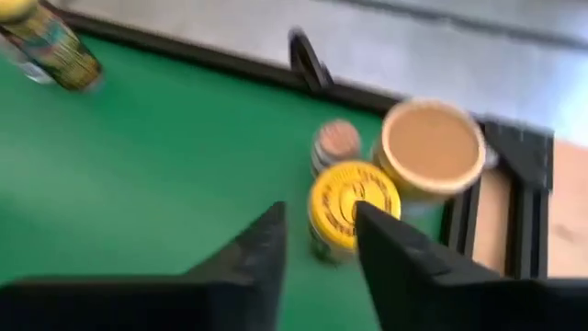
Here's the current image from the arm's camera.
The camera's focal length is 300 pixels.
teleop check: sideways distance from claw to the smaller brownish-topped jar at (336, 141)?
2.4 centimeters to the right.
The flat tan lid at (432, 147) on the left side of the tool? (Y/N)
N.
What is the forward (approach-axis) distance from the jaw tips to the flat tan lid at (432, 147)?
Approx. 7.5 centimeters.
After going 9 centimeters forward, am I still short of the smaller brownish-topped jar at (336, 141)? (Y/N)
Y.
